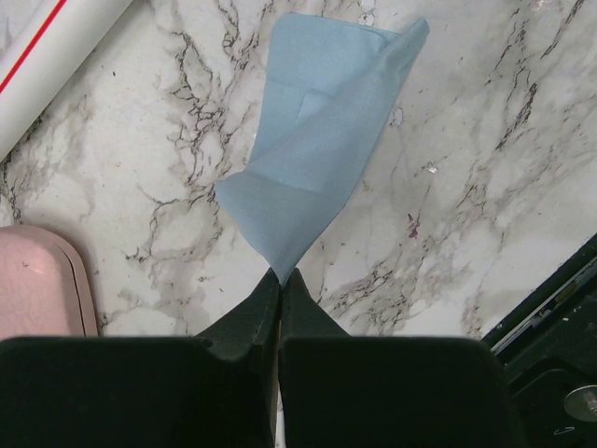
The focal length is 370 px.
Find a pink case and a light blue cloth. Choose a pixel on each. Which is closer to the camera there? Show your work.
Pink case: pixel (47, 301), depth: about 23.2 cm
Light blue cloth: pixel (337, 74), depth: about 16.9 cm
Compare the depths: 16.9 < 23.2
Answer: light blue cloth
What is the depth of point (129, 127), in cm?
20.3
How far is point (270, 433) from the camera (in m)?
0.072
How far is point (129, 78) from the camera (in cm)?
19.1
